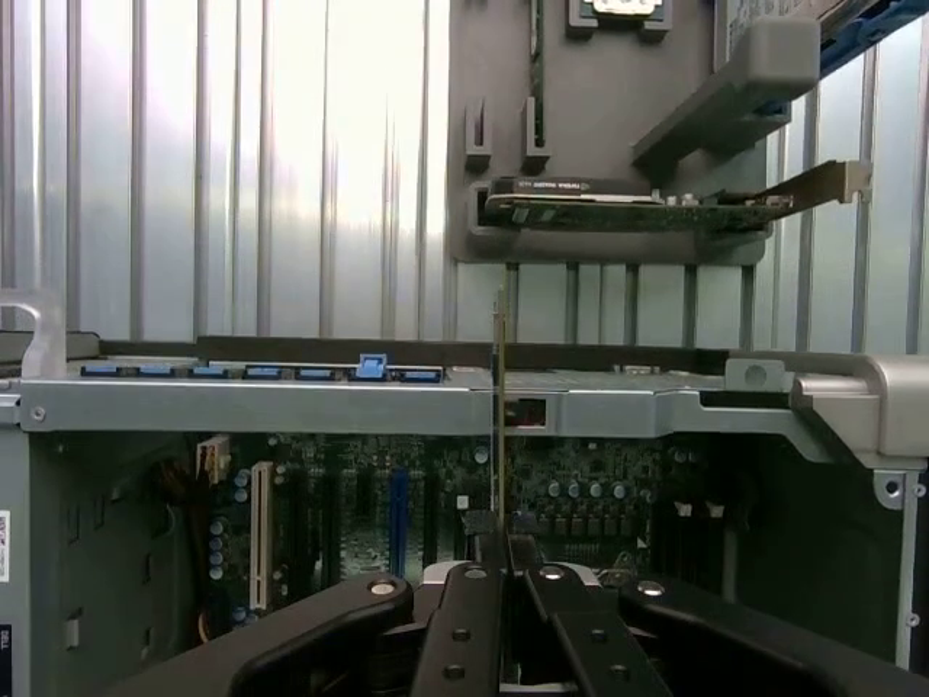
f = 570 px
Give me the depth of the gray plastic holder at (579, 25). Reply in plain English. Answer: The camera is 350 mm from the gray plastic holder at (579, 25).
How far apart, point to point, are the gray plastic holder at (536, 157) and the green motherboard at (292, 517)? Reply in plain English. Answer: Roughly 263 mm.
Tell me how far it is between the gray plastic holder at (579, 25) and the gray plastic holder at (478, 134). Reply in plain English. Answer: Close to 94 mm.
